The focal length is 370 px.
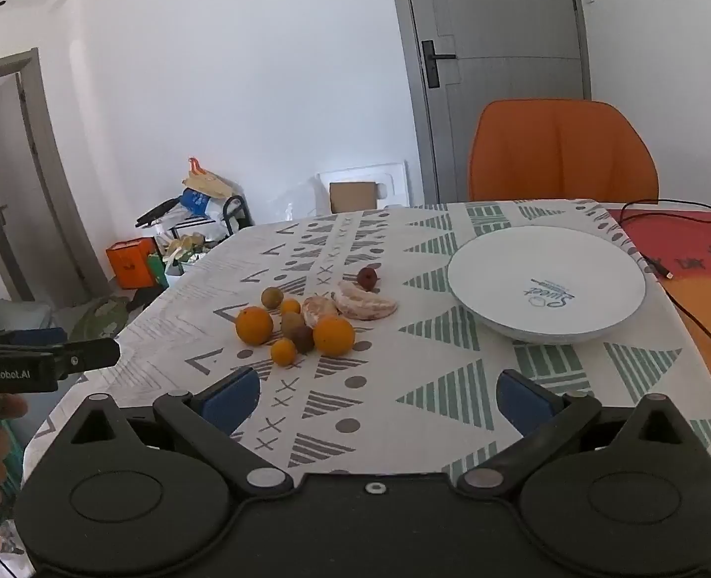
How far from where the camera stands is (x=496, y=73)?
55.39 inches

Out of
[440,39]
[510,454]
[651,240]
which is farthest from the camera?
[440,39]

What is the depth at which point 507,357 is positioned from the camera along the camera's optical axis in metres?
0.30

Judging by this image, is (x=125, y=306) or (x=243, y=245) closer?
(x=243, y=245)

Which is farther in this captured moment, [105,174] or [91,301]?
[91,301]

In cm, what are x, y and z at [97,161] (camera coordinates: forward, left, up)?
(208.4, 187.8, 89.8)

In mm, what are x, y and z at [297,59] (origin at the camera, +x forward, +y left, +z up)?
(1565, 302, 1127)

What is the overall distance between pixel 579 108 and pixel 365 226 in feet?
2.06

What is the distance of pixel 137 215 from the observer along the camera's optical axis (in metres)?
2.25

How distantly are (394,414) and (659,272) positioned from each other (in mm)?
366

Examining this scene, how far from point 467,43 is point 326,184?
100.4cm

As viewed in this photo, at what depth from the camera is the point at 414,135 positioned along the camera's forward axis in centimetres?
166.8

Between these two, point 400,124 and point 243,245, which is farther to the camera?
point 400,124

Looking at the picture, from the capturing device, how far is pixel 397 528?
4.6 centimetres

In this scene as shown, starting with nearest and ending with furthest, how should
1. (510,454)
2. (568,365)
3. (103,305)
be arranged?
(510,454)
(568,365)
(103,305)

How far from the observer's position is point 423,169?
5.707 feet

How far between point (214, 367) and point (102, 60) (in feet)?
8.43

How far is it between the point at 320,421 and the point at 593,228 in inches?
17.44

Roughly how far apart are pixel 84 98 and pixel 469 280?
2.85 m

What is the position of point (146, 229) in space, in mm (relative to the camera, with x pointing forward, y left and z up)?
(2186, 1402, 387)

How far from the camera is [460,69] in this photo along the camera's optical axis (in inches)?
56.65

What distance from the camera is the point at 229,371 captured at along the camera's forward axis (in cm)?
35.4

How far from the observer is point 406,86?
1544 millimetres
